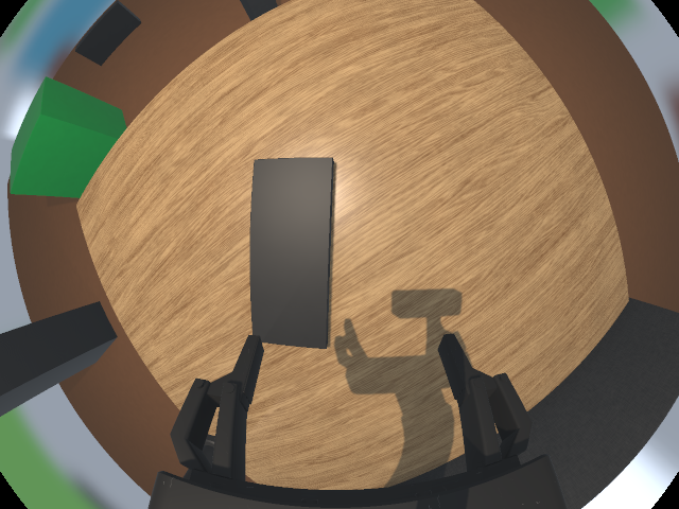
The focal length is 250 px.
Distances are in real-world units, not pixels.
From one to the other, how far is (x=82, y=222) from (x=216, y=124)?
0.423 m

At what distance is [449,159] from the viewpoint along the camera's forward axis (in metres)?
0.308

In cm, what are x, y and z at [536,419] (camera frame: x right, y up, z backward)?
(38.4, -32.2, -30.5)

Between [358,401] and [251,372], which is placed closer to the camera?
[251,372]

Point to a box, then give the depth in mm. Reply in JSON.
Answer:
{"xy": [291, 250], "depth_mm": 311}

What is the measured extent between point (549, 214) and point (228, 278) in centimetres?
51.3

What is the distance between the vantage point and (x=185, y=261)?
0.343 meters

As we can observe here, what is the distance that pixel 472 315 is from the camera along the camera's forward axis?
326 mm

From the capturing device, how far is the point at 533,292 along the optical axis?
0.317m

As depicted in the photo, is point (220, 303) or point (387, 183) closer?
point (387, 183)

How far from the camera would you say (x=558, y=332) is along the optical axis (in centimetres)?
31.9

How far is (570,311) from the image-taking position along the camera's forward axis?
31.4 cm

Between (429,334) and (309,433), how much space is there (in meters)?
0.271

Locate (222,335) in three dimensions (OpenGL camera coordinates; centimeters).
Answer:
(-18.4, -12.8, -35.1)

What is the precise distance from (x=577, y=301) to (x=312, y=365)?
492mm

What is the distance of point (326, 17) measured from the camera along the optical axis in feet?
0.958

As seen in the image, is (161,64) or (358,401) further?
(161,64)

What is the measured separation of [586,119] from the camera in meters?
0.987
